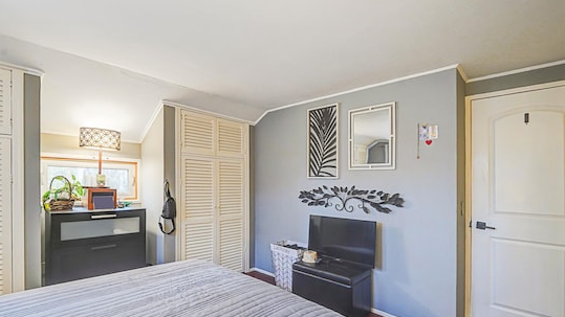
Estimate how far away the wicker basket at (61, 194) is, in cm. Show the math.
Endpoints: (59, 175), (59, 210)
Real span ~ 34.8 cm
Span in the image = 210 - 175 = 35 px
Focal length ~ 270 px
Depth = focal length * real span / span in the image = 270 * 34.8 / 35 = 268.5 cm
